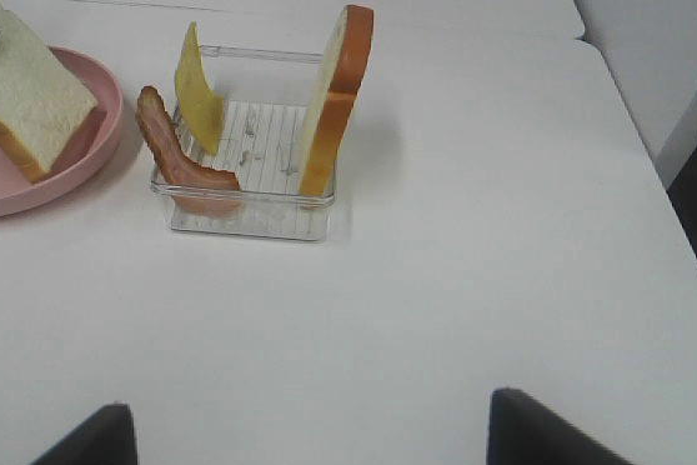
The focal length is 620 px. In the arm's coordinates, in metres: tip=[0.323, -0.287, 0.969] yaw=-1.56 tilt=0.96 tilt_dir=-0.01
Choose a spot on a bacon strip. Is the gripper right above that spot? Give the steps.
Bacon strip: pixel (180, 171)
Going straight down, the gripper lands: below the image
Gap right in the image ≈ -0.076 m
Gap up in the image ≈ 0.282 m
Image right, in the arm's axes = (cos(yaw), sin(yaw)) = (cos(-1.56), sin(-1.56)) = (0.011, -1.000)
Image up, in the arm's axes = (-sin(yaw), cos(yaw)) = (1.000, 0.011)
Move = gap right × image right + gap up × image up = -0.076 × (0.011, -1.000) + 0.282 × (1.000, 0.011) = (0.281, 0.079) m
Goal = tip + move = (0.323, -0.287) + (0.281, 0.079) = (0.604, -0.208) m
Distance to move = √(0.281² + 0.079²) = 0.292 m
Lined up (within 0.02 m)? 0.292 ≥ 0.02, so no
